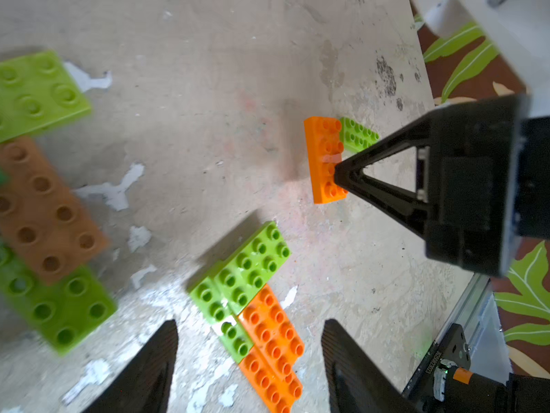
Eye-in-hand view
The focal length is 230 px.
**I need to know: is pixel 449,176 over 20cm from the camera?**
no

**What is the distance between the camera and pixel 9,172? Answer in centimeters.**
It's 9.5cm away.

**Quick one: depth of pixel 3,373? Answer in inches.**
4.0in, roughly.

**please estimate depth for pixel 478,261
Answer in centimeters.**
It's roughly 10.2cm from the lens.

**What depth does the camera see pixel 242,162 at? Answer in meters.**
0.196m or so.

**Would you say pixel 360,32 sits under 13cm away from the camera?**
no

